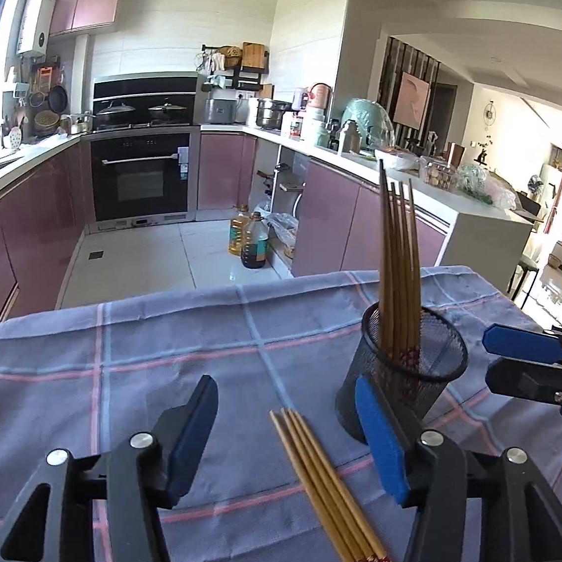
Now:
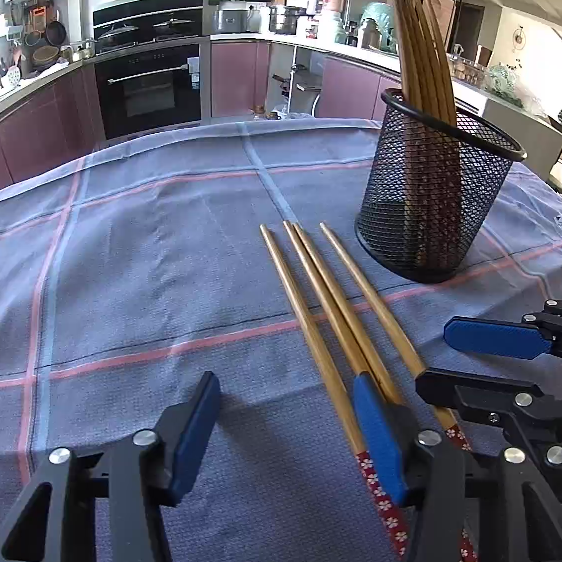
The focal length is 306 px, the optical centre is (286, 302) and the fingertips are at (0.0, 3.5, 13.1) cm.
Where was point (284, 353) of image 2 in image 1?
[288, 511]
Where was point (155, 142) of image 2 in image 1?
[167, 304]
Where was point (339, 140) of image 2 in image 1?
[322, 305]
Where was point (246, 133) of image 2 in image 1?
[244, 300]
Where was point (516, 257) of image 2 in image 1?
[464, 406]
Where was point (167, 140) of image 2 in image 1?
[177, 304]
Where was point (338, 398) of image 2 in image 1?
[330, 530]
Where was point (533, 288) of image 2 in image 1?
[475, 435]
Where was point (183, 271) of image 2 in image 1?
[212, 452]
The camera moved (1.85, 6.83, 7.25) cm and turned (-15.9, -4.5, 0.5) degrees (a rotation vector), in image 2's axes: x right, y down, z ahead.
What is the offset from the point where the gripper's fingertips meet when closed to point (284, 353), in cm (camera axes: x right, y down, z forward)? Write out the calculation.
Match in image 1: (288, 511)
Lens distortion: too large to triangulate
Depth by eye ≈ 13.5 cm
Right of the camera = (x - centre x) · depth / focal length = (284 - 286) · 13.5 / 306 = -0.1 cm
Down from the camera = (y - centre y) · depth / focal length = (353 - 302) · 13.5 / 306 = 2.2 cm
Offset = (right, down, depth) - fingertips = (-0.1, 2.2, 13.5) - (0.0, 3.5, 13.1) = (-0.1, -1.3, 0.4) cm
Would closing now pinch that exact spot? maybe
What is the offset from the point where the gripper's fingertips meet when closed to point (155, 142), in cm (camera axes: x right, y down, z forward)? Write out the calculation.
Match in image 1: (167, 304)
Lens distortion: too large to triangulate
Depth by eye ≈ 24.2 cm
Right of the camera ≈ -12.5 cm
Down from the camera ≈ -15.2 cm
Offset = (right, down, depth) - fingertips = (-12.5, -15.2, 24.2) - (0.0, 3.5, 13.1) = (-12.5, -18.7, 11.1) cm
Would closing now pinch that exact spot? no
